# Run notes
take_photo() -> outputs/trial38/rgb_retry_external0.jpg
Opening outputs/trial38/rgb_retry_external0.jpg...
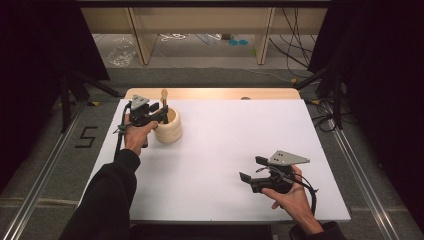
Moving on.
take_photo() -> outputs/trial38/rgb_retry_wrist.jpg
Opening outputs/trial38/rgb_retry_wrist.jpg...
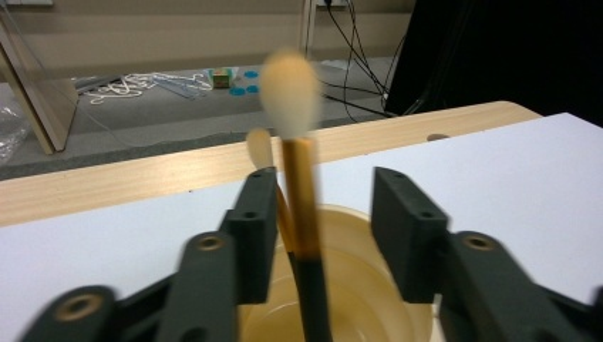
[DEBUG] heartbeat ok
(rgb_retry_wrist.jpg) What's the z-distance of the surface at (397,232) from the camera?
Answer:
~8.3 centimeters
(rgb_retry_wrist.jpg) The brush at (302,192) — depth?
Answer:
~9.5 centimeters
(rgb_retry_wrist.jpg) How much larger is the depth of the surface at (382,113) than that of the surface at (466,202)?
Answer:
~151.1 centimeters
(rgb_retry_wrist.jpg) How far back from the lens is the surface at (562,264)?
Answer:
~26.2 centimeters
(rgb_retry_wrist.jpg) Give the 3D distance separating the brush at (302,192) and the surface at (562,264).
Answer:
~28.9 centimeters
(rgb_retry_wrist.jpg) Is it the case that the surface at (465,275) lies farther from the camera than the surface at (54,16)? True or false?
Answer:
false
